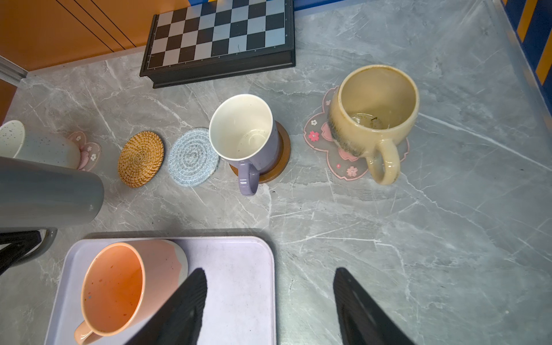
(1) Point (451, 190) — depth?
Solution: approximately 10.2 inches
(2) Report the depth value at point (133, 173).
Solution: approximately 14.8 inches
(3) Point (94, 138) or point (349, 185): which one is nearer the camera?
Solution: point (349, 185)
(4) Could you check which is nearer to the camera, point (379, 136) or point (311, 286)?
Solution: point (379, 136)
